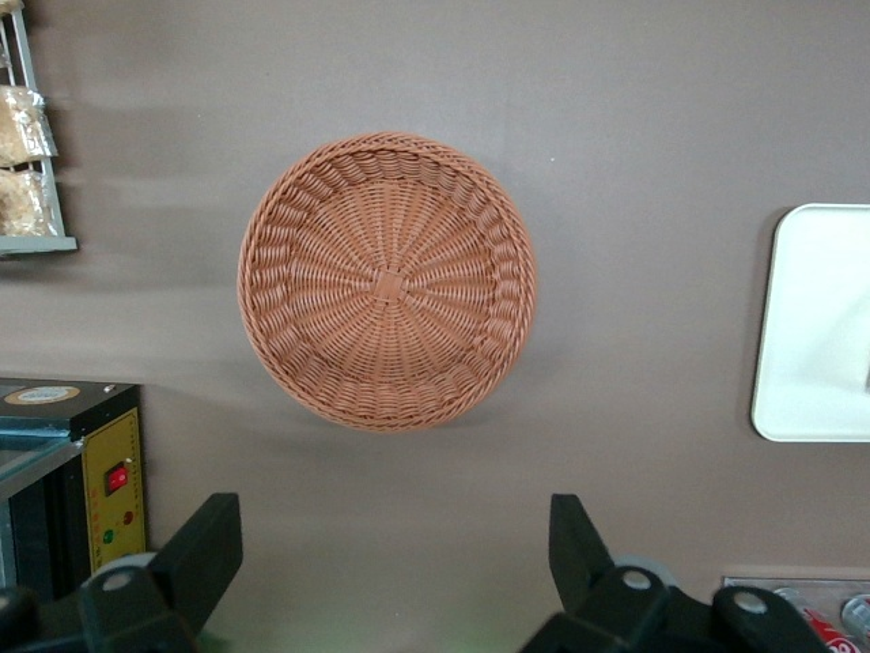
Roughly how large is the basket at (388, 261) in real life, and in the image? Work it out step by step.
True size ≈ 29.0 cm
Edges: (386, 134), (386, 430)
Apparent size = 430 - 134 = 296 px
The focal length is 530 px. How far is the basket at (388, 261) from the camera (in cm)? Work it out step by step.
Depth = focal length * true size / apparent size = 530 * 29.0 / 296 = 51.9 cm
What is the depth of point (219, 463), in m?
0.606
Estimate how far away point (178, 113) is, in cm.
53.8
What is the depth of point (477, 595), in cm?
64.0
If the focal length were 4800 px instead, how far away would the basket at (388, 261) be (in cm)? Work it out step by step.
Depth = focal length * true size / apparent size = 4800 * 29.0 / 296 = 470.3 cm
